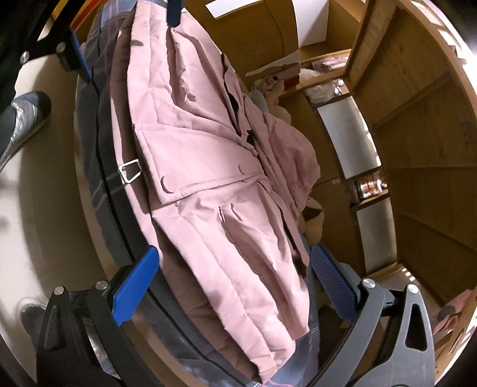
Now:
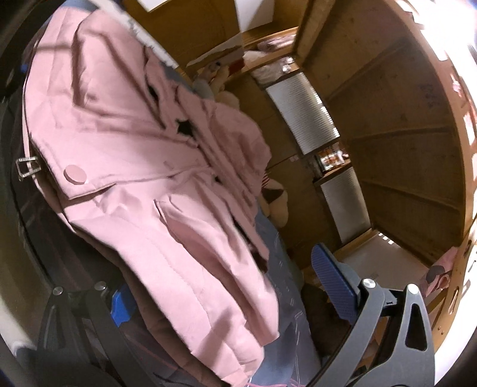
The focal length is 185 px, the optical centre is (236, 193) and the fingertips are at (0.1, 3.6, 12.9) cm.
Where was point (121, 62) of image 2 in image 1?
[208, 68]
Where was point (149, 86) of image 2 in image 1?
[229, 94]
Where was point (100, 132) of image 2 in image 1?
[195, 131]
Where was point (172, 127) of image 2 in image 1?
[244, 135]
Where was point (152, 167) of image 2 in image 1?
[233, 168]
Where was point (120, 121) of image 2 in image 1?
[210, 122]
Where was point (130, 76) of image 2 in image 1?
[216, 83]
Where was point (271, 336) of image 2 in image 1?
[301, 330]
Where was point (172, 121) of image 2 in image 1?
[244, 130]
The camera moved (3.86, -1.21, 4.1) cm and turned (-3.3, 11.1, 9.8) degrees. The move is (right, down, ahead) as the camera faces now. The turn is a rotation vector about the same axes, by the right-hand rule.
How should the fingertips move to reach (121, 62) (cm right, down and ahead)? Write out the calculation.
Same point in image 1: (208, 68)
Lens distortion: too large to triangulate
Depth by eye ≈ 16.0 cm
Right of the camera ≈ -15.3 cm
Down from the camera ≈ -17.4 cm
Offset = (right, down, depth) - fingertips = (-15.3, -17.4, 16.0) - (0.1, 3.6, 12.9) = (-15.4, -21.0, 3.1) cm
If I closed now, would that point be between the fingertips? no
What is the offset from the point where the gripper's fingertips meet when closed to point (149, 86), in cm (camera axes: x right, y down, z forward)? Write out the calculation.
Same point in image 1: (229, 94)
Lens distortion: too large to triangulate
Depth by eye ≈ 23.2 cm
Right of the camera ≈ -13.9 cm
Down from the camera ≈ -17.0 cm
Offset = (right, down, depth) - fingertips = (-13.9, -17.0, 23.2) - (0.1, 3.6, 12.9) = (-14.0, -20.6, 10.3) cm
If I closed now, would that point be between the fingertips? no
